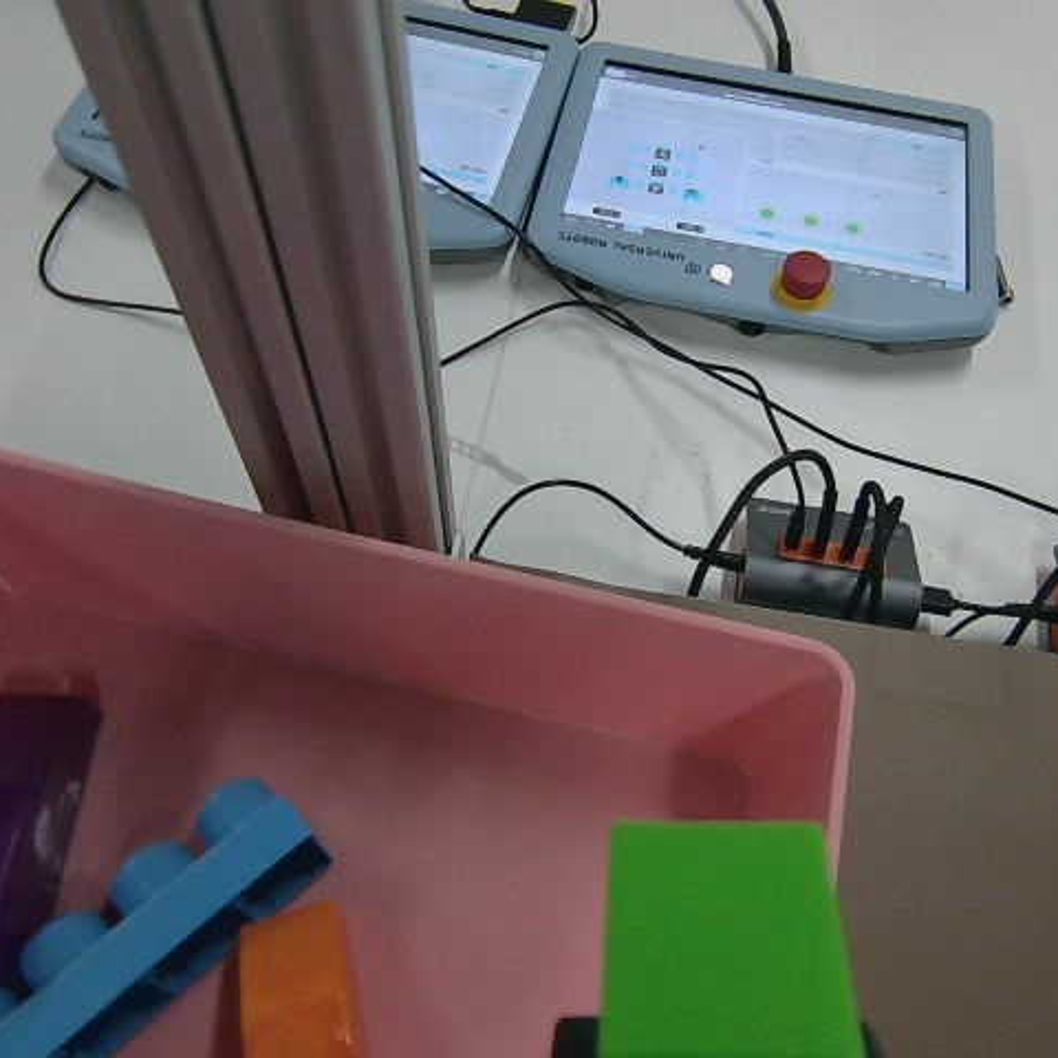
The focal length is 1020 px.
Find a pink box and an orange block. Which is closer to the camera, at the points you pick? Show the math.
Pink box: pixel (463, 717), depth ≈ 39.6 cm
Orange block: pixel (298, 979), depth ≈ 31.4 cm
Compare the depths: 31.4 < 39.6
Answer: orange block
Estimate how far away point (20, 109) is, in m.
0.695
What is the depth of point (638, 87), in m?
0.718
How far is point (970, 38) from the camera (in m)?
0.834
